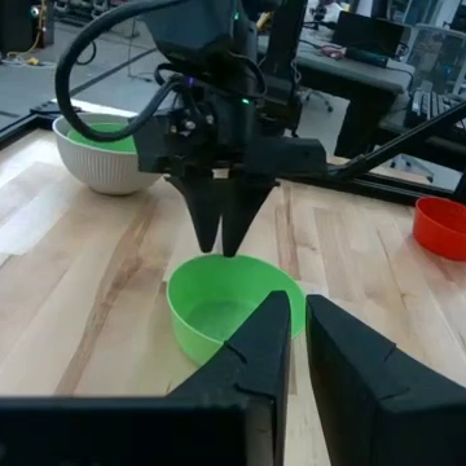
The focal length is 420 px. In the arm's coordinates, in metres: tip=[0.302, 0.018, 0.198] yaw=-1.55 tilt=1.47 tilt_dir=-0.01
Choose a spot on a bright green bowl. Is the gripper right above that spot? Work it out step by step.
Bright green bowl: at (220, 285)
Spot straight below the gripper: below the picture
Gap right in the picture ≈ -0.015 m
Gap up in the picture ≈ 0.250 m
Picture right, in the arm's axes = (cos(yaw), sin(yaw)) = (cos(-1.55), sin(-1.55)) = (0.021, -1.000)
Picture up, in the arm's axes = (-sin(yaw), cos(yaw)) = (1.000, 0.021)
Move = gap right × picture right + gap up × picture up = -0.015 × (0.021, -1.000) + 0.250 × (1.000, 0.021) = (0.250, 0.020) m
Goal = tip + move = (0.302, 0.018) + (0.250, 0.020) = (0.552, 0.038) m
Length of the move = √(0.250² + 0.020²) = 0.251 m
Lined up (within 0.02 m)? 0.251 ≥ 0.02, so no
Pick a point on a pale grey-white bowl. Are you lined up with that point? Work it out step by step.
Pale grey-white bowl: at (105, 168)
Spot straight below the gripper: below the picture
Gap right in the picture ≈ -0.168 m
Gap up in the picture ≈ 0.378 m
Picture right, in the arm's axes = (cos(yaw), sin(yaw)) = (cos(-1.55), sin(-1.55)) = (0.021, -1.000)
Picture up, in the arm's axes = (-sin(yaw), cos(yaw)) = (1.000, 0.021)
Move = gap right × picture right + gap up × picture up = -0.168 × (0.021, -1.000) + 0.378 × (1.000, 0.021) = (0.374, 0.176) m
Goal = tip + move = (0.302, 0.018) + (0.374, 0.176) = (0.676, 0.194) m
Length of the move = √(0.374² + 0.176²) = 0.413 m
Lined up (within 0.02 m)? 0.413 ≥ 0.02, so no
